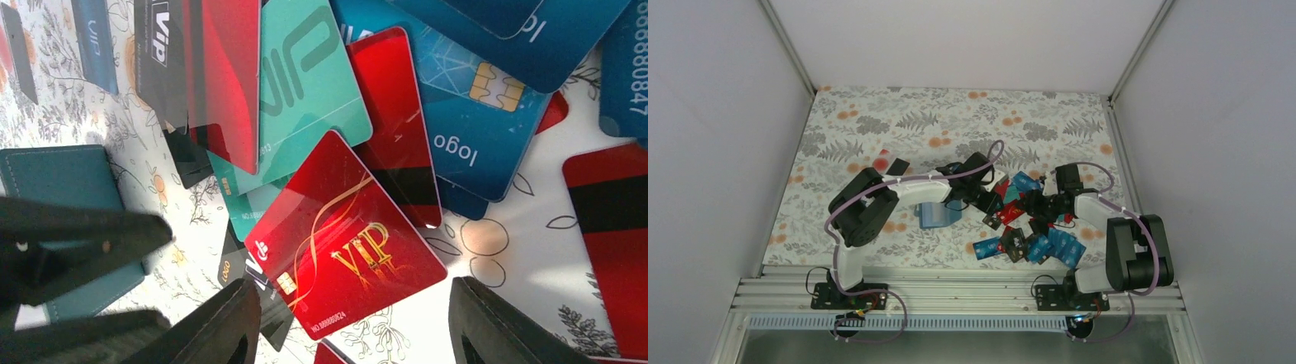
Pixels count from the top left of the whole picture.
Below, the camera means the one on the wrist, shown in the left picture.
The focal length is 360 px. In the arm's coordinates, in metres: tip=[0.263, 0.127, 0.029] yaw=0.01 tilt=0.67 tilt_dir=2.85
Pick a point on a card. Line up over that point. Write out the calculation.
Card: pixel (347, 241)
Going straight down, the gripper lands at: (393, 268)
Gap right in the image: about -0.019 m
Gap up in the image: about 0.003 m
Image right, in the arm's axes = (cos(yaw), sin(yaw)) = (cos(0.01), sin(0.01)) = (1.000, 0.010)
Image up, in the arm's axes = (-sin(yaw), cos(yaw)) = (-0.010, 1.000)
Move = gap right * image right + gap up * image up = -0.019 * (1.000, 0.010) + 0.003 * (-0.010, 1.000) = (-0.019, 0.003) m
Target = tip + move = (0.263, 0.127) + (-0.019, 0.003) = (0.244, 0.130) m
Length of the move = sqrt((-0.019)^2 + 0.003^2) = 0.019 m
Lined up to begin with (within 0.02 m)? 0.019 < 0.02, so yes
